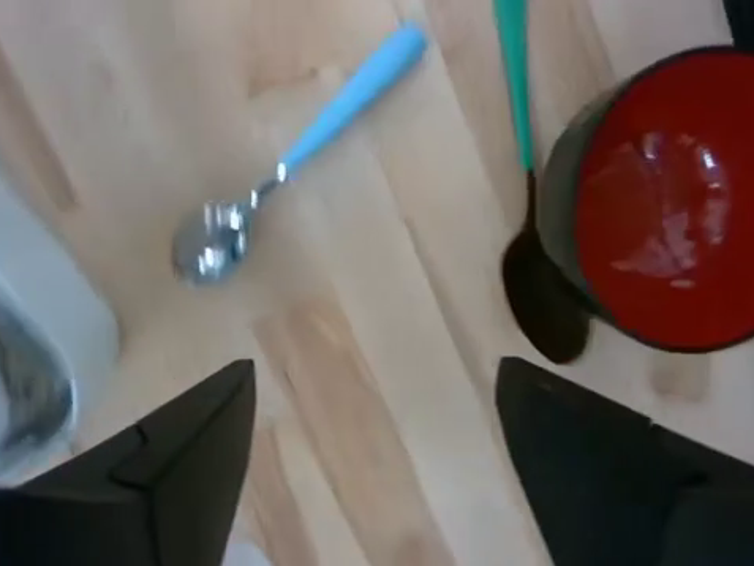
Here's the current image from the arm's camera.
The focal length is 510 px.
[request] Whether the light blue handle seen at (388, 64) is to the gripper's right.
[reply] Yes.
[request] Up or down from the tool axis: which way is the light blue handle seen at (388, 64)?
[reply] Shift up.
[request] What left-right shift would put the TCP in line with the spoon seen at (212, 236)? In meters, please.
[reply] Probably 0.064 m left.
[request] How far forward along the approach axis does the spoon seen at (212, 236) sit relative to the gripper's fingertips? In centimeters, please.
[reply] Around 12.8 cm forward.
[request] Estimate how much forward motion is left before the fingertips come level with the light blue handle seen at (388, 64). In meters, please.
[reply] Approximately 0.151 m.
